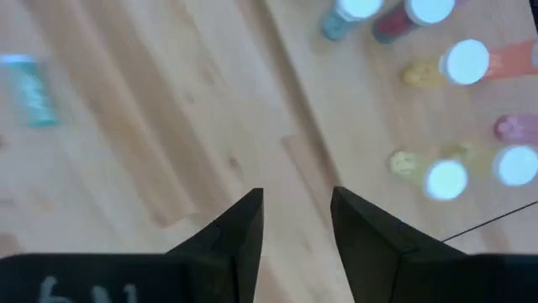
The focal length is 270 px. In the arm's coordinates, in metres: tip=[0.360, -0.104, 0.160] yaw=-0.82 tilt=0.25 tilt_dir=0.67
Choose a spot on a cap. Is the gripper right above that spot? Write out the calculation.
Cap: at (516, 159)
Where the gripper would land: (280, 152)
Offset right in the image ~ 0.148 m
Offset up in the image ~ 0.007 m (as if seen from straight overhead; perspective puts the point's pixel below the landing spot)
Image right, in the arm's axes = (cos(yaw), sin(yaw)) = (cos(-0.82), sin(-0.82)) = (0.682, -0.731)
Image up, in the arm's axes = (-sin(yaw), cos(yaw)) = (0.731, 0.682)
Move = offset right * image right + offset up * image up = 0.148 * (0.682, -0.731) + 0.007 * (0.731, 0.682) = (0.106, -0.103) m
New position = tip + move = (0.360, -0.104) + (0.106, -0.103) = (0.466, -0.207) m
Distance to move = sqrt(0.106**2 + (-0.103)**2) = 0.148 m
Lined up (within 0.02 m)? 0.148 >= 0.02, so no
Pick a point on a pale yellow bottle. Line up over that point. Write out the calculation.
Pale yellow bottle: at (438, 175)
Where the gripper would land: (280, 152)
Offset right in the image ~ 0.098 m
Offset up in the image ~ -0.004 m
Image right, in the arm's axes = (cos(yaw), sin(yaw)) = (cos(-0.82), sin(-0.82)) = (0.682, -0.731)
Image up, in the arm's axes = (-sin(yaw), cos(yaw)) = (0.731, 0.682)
Move = offset right * image right + offset up * image up = 0.098 * (0.682, -0.731) + (-0.004) * (0.731, 0.682) = (0.064, -0.074) m
New position = tip + move = (0.360, -0.104) + (0.064, -0.074) = (0.424, -0.178) m
Distance to move = sqrt(0.064**2 + (-0.074)**2) = 0.098 m
Lined up already (within 0.02 m)? 0.098 >= 0.02, so no
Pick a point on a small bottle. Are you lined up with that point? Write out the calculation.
Small bottle: at (415, 13)
Where the gripper would land: (280, 152)
Offset right in the image ~ 0.074 m
Offset up in the image ~ 0.094 m
Image right, in the arm's axes = (cos(yaw), sin(yaw)) = (cos(-0.82), sin(-0.82)) = (0.682, -0.731)
Image up, in the arm's axes = (-sin(yaw), cos(yaw)) = (0.731, 0.682)
Move = offset right * image right + offset up * image up = 0.074 * (0.682, -0.731) + 0.094 * (0.731, 0.682) = (0.119, 0.010) m
New position = tip + move = (0.360, -0.104) + (0.119, 0.010) = (0.479, -0.094) m
Distance to move = sqrt(0.119**2 + 0.010**2) = 0.119 m
Lined up (within 0.02 m)? 0.119 >= 0.02, so no
